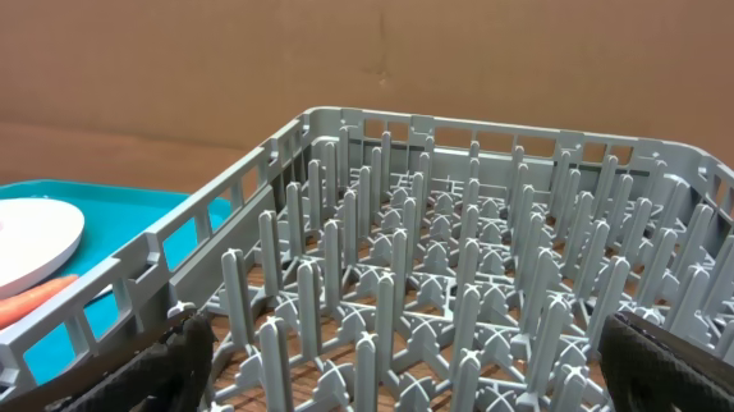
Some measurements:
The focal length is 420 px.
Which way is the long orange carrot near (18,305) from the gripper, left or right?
In this image, the long orange carrot near (18,305) sits on the gripper's left.
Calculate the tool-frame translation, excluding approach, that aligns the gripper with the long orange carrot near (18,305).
Aligning the claw with the long orange carrot near (18,305) in the tool frame takes 29.6 centimeters to the left and 14.5 centimeters down.
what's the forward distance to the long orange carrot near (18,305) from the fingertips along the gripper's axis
The along-axis distance from the fingertips to the long orange carrot near (18,305) works out to 17.1 centimeters.
